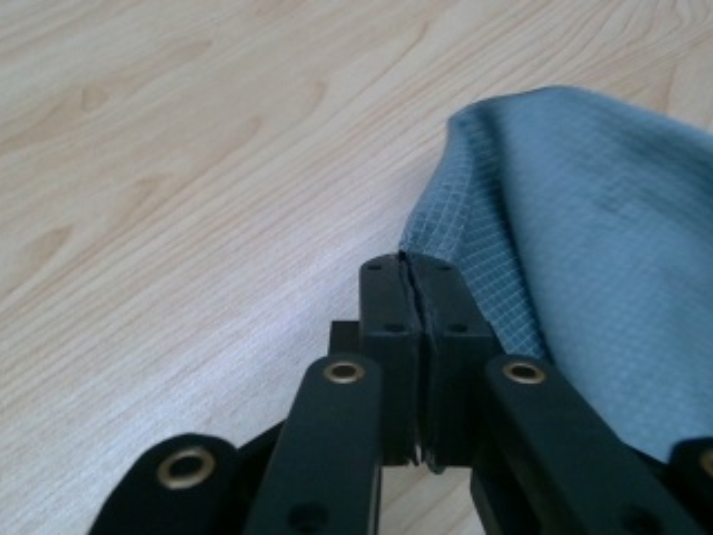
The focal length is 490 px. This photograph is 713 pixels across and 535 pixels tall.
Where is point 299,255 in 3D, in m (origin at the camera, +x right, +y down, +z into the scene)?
(-0.019, -0.004, 0.166)

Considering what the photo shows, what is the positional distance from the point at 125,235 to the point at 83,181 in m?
0.033

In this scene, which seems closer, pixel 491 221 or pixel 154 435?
pixel 154 435

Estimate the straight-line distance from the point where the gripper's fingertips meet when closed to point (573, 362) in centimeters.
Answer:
5.8

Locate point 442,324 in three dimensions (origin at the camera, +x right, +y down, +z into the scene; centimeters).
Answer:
(1.4, 0.9, 7.9)

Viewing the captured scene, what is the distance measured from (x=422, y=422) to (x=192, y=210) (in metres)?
0.128

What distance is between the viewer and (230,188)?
181mm

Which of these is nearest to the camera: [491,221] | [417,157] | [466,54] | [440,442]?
[440,442]

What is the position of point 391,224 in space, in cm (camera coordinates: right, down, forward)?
(1.2, -1.5, 17.2)

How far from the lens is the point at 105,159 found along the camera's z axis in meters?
0.189

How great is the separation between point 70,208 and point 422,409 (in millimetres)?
158

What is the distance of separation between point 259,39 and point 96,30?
0.261 ft

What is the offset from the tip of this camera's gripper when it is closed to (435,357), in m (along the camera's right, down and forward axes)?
(0.003, 0.007, -0.037)

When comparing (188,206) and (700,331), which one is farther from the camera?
(188,206)

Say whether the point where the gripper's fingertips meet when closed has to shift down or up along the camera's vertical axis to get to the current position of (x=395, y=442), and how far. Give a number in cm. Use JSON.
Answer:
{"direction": "down", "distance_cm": 2.0}

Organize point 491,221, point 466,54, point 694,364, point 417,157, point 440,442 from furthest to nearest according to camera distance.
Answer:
point 466,54 → point 417,157 → point 491,221 → point 694,364 → point 440,442

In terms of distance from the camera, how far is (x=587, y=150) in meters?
0.144

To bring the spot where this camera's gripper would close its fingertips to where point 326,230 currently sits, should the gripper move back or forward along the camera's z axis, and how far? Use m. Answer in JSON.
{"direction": "forward", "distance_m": 0.058}

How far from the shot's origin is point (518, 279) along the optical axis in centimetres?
16.0

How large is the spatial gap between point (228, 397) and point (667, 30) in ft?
0.837

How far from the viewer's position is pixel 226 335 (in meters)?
0.151

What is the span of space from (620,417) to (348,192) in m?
0.112

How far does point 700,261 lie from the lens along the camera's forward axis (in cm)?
14.7

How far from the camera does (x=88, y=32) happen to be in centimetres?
23.0

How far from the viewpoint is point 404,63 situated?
21.7 centimetres

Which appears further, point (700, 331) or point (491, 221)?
point (491, 221)

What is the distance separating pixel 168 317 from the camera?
0.507 ft
